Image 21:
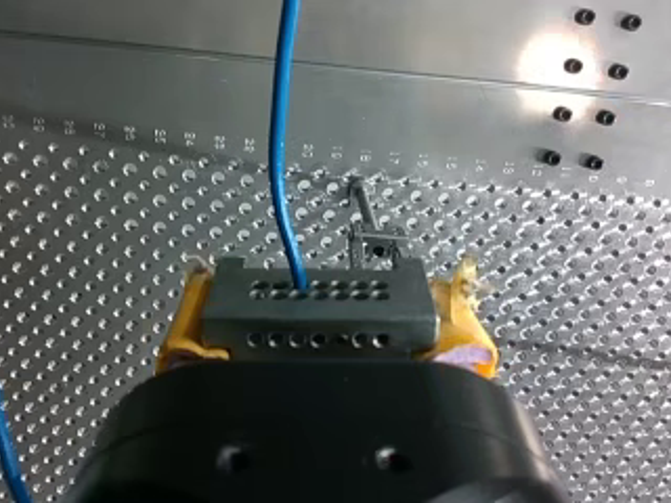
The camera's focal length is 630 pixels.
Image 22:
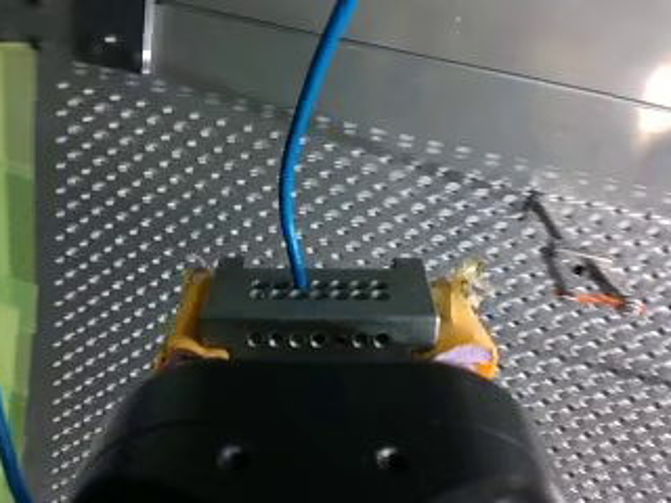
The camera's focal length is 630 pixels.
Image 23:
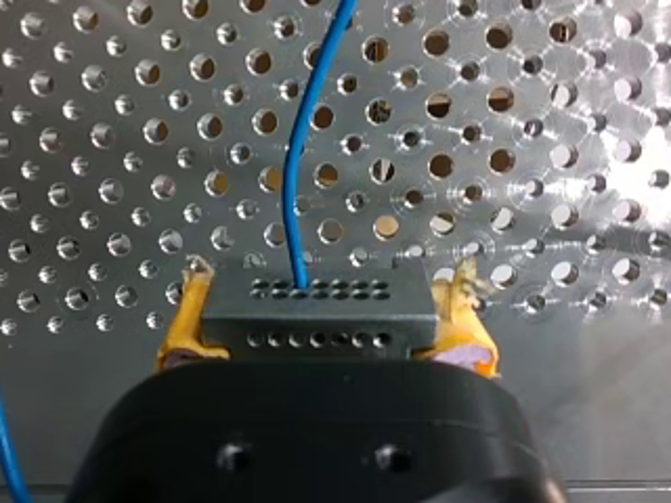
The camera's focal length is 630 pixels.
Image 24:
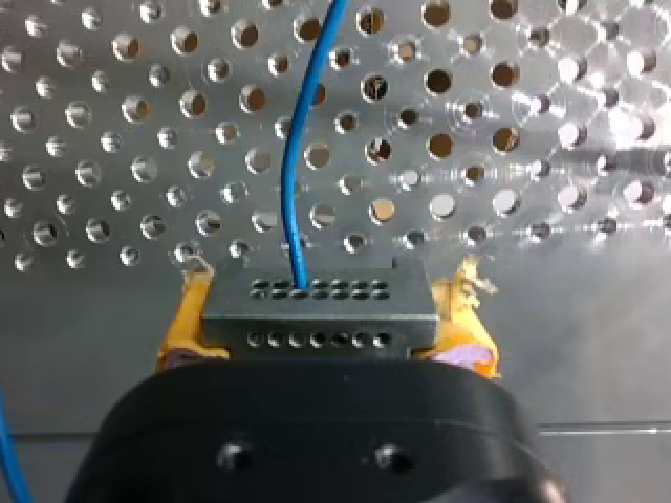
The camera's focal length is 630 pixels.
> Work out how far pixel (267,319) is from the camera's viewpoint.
4.5 in
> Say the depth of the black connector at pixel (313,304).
4.6 in
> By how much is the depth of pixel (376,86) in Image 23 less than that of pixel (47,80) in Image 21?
7.5 in
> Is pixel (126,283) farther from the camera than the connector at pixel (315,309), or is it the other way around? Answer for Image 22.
pixel (126,283)
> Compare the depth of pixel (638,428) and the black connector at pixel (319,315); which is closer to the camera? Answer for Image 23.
the black connector at pixel (319,315)
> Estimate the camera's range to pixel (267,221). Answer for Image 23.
9.0 in
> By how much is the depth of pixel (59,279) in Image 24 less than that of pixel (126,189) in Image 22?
10.1 in
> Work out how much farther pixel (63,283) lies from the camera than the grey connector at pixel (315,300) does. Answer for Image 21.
13.4 in
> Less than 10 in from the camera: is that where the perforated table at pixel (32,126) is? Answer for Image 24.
yes
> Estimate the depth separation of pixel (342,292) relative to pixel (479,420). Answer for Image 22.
1.7 in
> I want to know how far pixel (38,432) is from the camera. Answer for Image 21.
19.8 in
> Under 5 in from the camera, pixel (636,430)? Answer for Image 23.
no
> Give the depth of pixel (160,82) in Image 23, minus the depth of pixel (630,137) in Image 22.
-7.9 in
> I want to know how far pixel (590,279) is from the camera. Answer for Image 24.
8.2 in
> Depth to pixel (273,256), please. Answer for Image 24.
8.5 in
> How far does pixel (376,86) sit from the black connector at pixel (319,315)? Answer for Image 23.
4.8 in
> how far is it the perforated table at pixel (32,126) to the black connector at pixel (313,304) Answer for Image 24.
5.9 in
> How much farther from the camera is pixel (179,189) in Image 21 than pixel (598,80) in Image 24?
9.4 in
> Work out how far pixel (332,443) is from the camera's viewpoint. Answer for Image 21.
2.9 in
